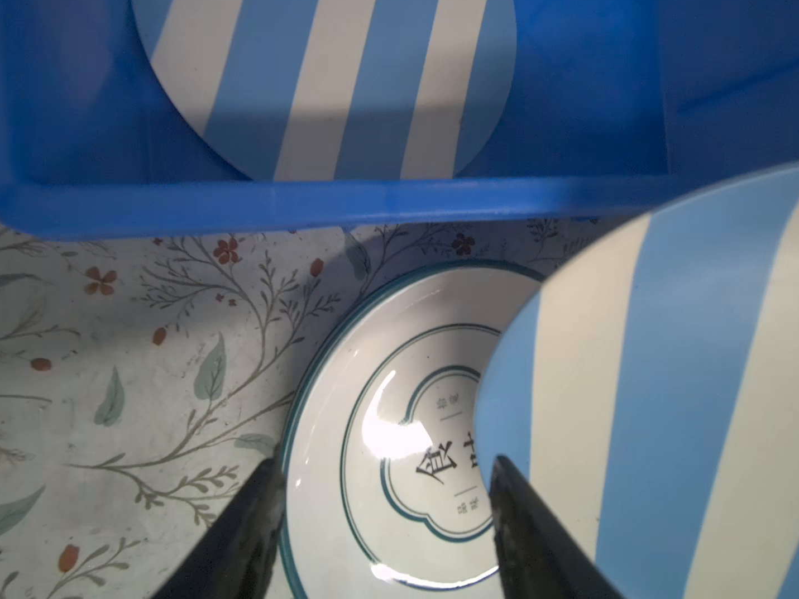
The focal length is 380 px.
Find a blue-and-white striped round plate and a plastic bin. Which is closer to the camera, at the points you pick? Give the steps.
Blue-and-white striped round plate: at (331, 44), depth: about 20.0 cm
Plastic bin: at (692, 56), depth: about 25.1 cm
Depths: 20.0 < 25.1
Closer to the camera: blue-and-white striped round plate
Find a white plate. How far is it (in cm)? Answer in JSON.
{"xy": [387, 507], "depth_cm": 19.9}
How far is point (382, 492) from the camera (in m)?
0.198
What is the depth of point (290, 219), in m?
0.108
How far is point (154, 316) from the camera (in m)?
0.186
